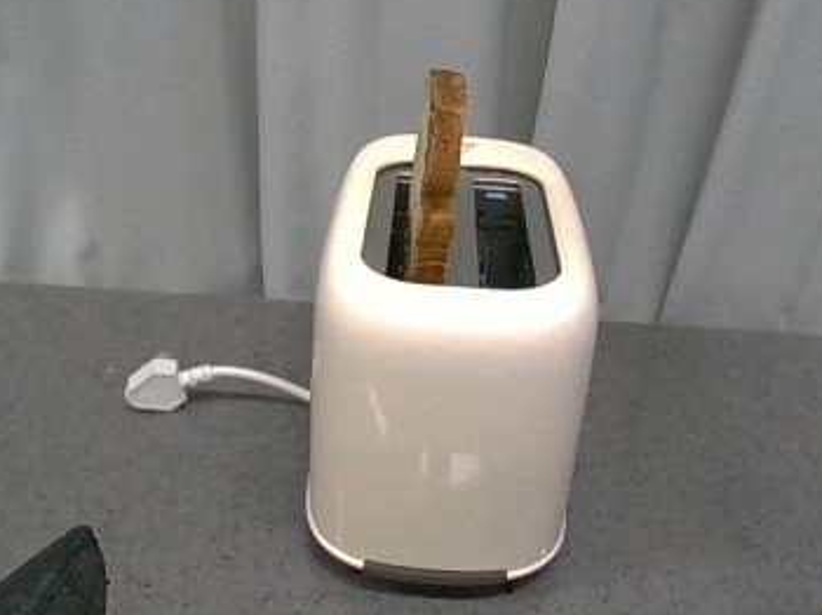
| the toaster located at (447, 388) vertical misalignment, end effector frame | 5 in down |
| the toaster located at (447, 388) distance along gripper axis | 11 in |
